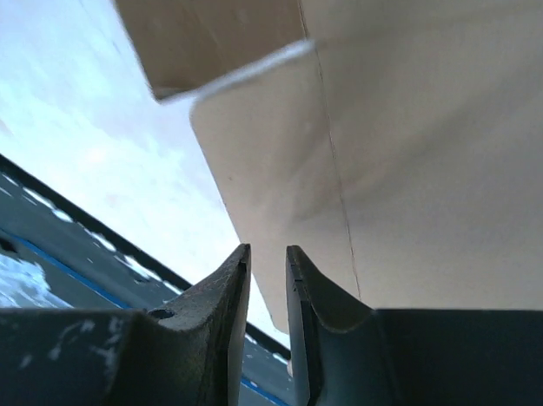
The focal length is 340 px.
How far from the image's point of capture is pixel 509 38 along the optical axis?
0.099 metres

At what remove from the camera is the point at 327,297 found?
3.38 inches

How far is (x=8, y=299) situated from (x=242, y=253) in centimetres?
33.8

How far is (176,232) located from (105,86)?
8.8 centimetres

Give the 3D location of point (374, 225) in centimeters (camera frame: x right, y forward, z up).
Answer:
(4.7, 15.6, -1.0)

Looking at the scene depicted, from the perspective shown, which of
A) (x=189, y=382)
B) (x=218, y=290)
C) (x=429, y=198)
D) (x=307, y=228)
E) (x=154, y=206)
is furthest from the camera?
(x=154, y=206)

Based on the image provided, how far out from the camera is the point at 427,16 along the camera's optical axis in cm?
10.2

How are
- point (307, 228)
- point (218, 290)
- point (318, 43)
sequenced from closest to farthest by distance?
point (218, 290), point (318, 43), point (307, 228)

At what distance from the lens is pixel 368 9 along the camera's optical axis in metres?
0.106

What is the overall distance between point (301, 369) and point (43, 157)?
194 millimetres

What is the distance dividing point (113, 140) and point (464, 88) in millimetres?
156

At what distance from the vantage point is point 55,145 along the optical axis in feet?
0.617

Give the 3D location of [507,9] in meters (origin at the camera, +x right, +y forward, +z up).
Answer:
(0.067, 0.096, 0.055)

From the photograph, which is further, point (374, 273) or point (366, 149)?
point (374, 273)

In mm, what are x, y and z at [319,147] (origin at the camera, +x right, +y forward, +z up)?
(20, 140, 23)

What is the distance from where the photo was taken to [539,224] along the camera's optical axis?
0.132 m

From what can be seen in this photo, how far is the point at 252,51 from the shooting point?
12.4cm

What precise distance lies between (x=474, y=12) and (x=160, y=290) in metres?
0.238

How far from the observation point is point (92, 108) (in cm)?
16.4

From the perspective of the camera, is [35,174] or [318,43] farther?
[35,174]

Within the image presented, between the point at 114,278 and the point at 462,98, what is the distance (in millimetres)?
252

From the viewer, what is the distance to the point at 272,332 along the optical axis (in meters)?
0.241

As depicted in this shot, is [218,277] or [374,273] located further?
[374,273]
